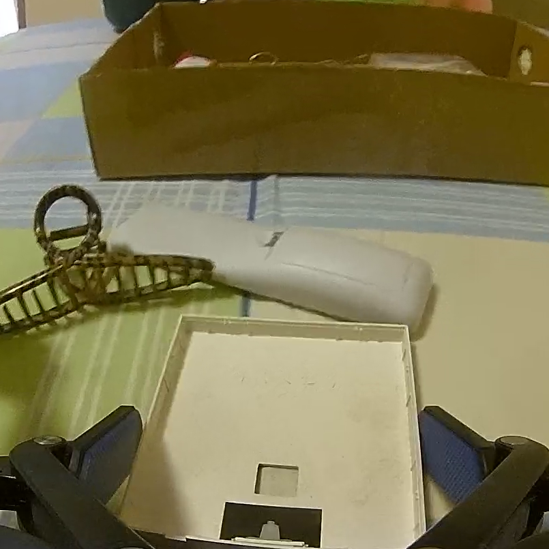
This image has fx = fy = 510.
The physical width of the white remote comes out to 29 mm.
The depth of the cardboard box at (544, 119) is 252 mm.
